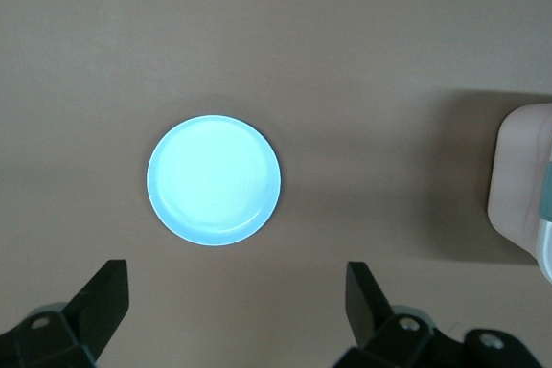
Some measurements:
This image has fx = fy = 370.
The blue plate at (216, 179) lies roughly 374mm from the fingertips.
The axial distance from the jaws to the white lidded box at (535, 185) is 277mm.
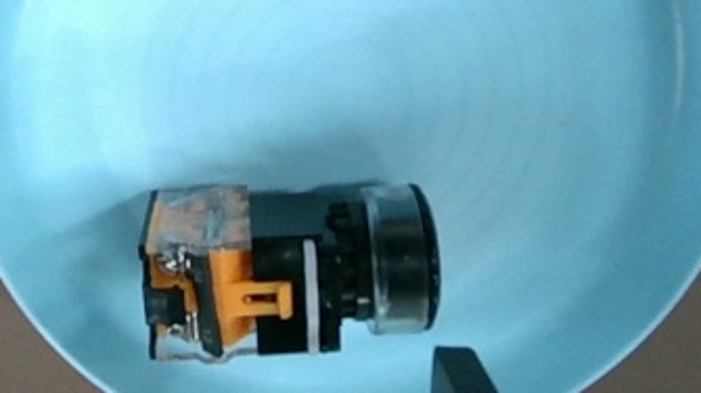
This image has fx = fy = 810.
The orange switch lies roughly 32mm from the fingertips.
